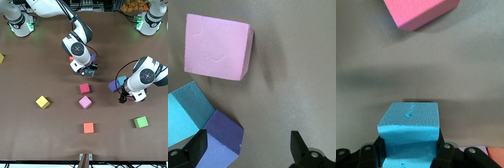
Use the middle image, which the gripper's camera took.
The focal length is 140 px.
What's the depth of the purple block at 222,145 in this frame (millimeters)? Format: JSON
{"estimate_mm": 184}
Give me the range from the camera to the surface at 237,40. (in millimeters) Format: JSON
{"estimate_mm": 145}
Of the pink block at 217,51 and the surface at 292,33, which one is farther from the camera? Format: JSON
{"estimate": "surface at 292,33"}
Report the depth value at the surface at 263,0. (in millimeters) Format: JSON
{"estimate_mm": 186}
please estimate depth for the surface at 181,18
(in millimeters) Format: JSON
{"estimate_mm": 201}
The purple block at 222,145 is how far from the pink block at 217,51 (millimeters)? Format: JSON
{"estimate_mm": 118}
